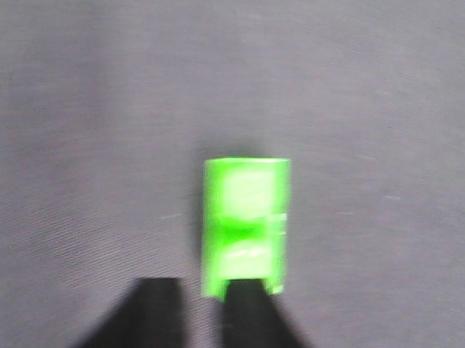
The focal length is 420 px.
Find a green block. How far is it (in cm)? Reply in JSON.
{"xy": [246, 190], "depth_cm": 16.6}
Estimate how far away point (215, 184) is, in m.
0.17
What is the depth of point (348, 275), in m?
0.22
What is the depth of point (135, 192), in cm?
21.6
